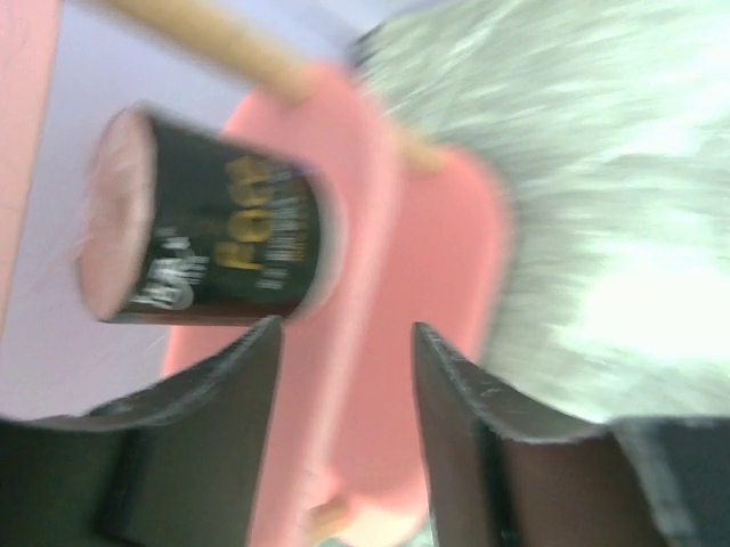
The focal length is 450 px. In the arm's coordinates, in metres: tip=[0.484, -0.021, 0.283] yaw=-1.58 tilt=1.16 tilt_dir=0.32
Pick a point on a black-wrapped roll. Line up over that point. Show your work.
Black-wrapped roll: pixel (207, 223)
Spot straight below the gripper: (557, 345)
Offset right in the picture ≈ -0.071 m
Offset up in the picture ≈ 0.046 m
Picture right, in the arm's axes = (cos(yaw), sin(yaw)) = (cos(-1.58), sin(-1.58)) = (-0.009, -1.000)
Picture up, in the arm's axes = (-sin(yaw), cos(yaw)) = (1.000, -0.009)
Move = offset right × picture right + offset up × picture up = -0.071 × (-0.009, -1.000) + 0.046 × (1.000, -0.009) = (0.047, 0.071) m
New position = tip + move = (0.484, -0.021) + (0.047, 0.071) = (0.531, 0.050) m
Distance to move = √(0.047² + 0.071²) = 0.085 m
Lined up before the move (within 0.02 m)? 0.085 ≥ 0.02, so no
